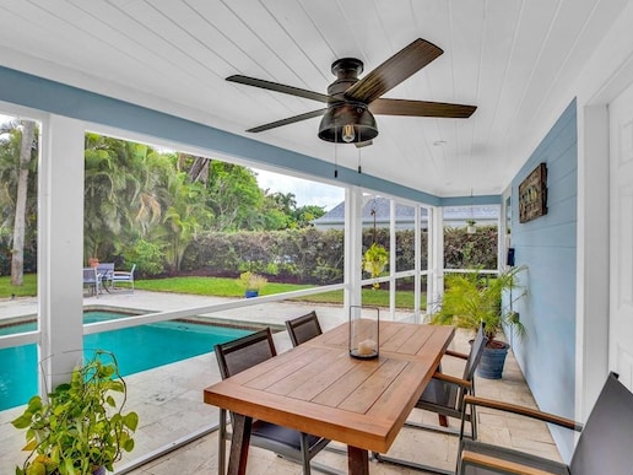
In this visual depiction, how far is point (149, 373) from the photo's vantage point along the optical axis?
304 cm

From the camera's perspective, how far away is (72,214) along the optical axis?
6.94 ft

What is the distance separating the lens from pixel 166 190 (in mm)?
2909

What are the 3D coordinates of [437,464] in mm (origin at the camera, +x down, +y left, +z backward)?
(1505, -797, -2451)

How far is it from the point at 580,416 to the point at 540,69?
6.47ft

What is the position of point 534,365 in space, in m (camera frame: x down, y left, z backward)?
(1.23, -2.09, -3.61)

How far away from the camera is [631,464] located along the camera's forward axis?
1317 millimetres

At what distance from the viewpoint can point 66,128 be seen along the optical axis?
2079mm

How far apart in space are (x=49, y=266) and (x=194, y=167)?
4.47 ft

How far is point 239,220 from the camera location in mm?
3619

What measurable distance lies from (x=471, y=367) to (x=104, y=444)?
215cm

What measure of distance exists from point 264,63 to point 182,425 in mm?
2687

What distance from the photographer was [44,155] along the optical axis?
2034 mm

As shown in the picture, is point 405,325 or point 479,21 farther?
point 405,325

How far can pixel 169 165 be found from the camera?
2880 millimetres

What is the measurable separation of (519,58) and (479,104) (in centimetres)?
70

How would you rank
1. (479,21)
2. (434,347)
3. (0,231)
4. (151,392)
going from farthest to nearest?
1. (151,392)
2. (434,347)
3. (0,231)
4. (479,21)

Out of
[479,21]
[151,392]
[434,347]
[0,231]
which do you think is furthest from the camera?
[151,392]

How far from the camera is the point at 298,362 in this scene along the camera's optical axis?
223cm

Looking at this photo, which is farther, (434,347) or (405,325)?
(405,325)

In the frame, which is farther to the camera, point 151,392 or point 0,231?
point 151,392

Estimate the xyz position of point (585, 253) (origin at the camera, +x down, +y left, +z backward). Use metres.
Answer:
(0.09, -1.47, -2.07)

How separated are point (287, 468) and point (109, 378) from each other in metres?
1.28
